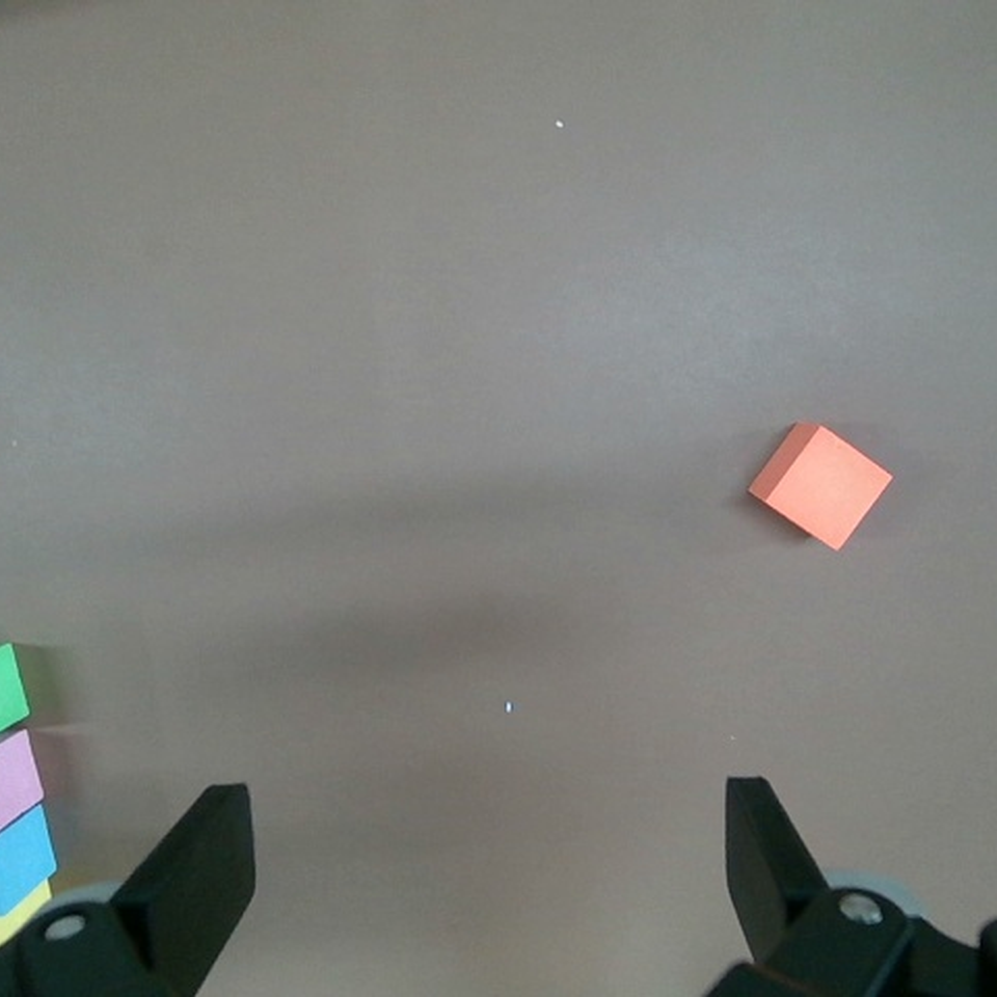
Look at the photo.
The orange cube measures 0.070 m across.
